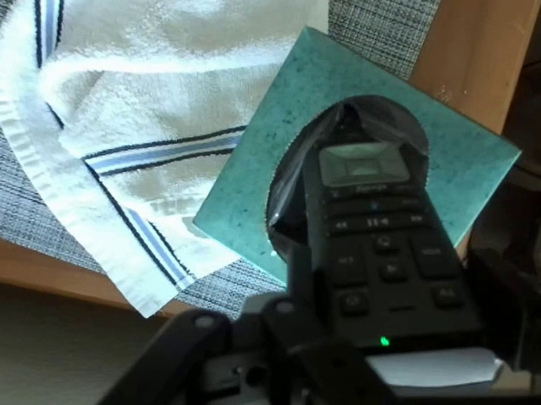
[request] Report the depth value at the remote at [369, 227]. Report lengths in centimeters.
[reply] 16.4 centimeters.
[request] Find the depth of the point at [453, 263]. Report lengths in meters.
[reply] 0.148 meters.
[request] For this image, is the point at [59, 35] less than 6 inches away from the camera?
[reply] No.
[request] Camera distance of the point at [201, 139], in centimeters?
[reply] 34.5 centimeters.
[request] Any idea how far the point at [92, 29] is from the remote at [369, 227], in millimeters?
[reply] 254 millimeters.
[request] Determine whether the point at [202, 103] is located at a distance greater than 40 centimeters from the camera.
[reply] No.
